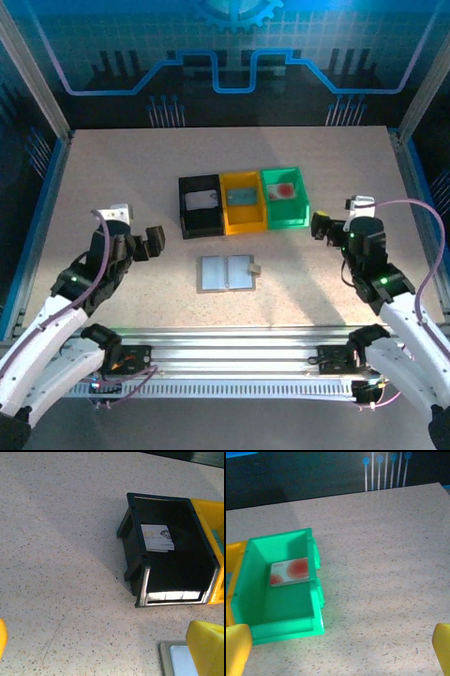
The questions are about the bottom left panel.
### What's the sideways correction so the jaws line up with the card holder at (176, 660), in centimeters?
12 right

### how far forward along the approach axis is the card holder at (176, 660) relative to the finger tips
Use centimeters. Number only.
10

